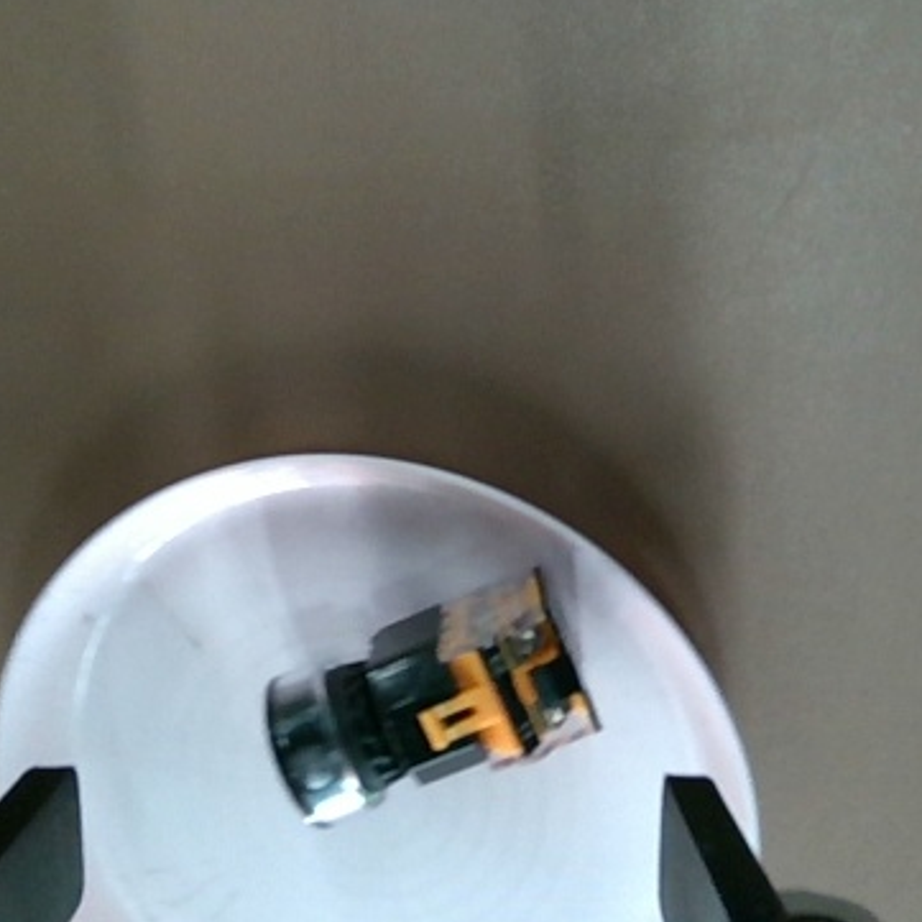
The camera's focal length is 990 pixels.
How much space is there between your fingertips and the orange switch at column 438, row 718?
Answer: 0.040 meters
